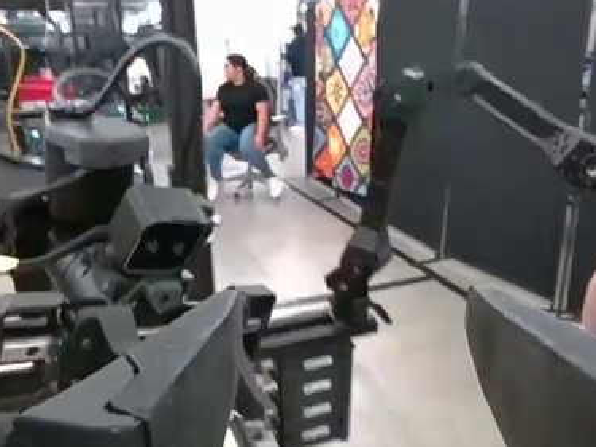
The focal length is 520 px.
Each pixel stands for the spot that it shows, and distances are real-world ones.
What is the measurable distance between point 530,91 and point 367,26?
1.598 m

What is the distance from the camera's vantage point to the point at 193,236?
0.325 metres

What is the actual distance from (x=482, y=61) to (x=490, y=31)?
16.6 cm

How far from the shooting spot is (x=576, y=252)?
253.8 centimetres

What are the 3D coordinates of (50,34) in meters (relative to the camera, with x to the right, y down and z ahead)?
(-2.247, -1.716, 4.622)

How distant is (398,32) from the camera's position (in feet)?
11.635

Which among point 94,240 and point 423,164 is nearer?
point 94,240

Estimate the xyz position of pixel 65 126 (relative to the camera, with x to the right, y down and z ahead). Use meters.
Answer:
(-0.151, -0.063, 0.335)

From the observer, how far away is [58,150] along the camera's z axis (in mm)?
329

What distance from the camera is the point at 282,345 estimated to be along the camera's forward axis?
0.779 m

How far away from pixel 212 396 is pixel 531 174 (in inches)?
115.30

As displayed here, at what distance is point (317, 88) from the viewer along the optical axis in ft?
15.497

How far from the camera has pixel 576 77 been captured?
2.428 metres

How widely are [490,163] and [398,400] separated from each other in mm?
1577

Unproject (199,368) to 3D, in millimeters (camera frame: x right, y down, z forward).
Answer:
(-15, 21, 77)

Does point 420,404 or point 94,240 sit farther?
point 420,404

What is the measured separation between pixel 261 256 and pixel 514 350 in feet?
11.079

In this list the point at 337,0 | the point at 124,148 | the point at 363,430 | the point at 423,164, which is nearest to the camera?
the point at 124,148

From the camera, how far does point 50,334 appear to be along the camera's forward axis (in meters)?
0.272

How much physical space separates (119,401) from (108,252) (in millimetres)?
282

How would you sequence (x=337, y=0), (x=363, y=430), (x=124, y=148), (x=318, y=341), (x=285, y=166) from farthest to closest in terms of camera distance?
(x=285, y=166) → (x=337, y=0) → (x=363, y=430) → (x=318, y=341) → (x=124, y=148)

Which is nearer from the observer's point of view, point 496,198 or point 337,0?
point 496,198

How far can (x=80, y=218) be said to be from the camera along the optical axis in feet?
1.118
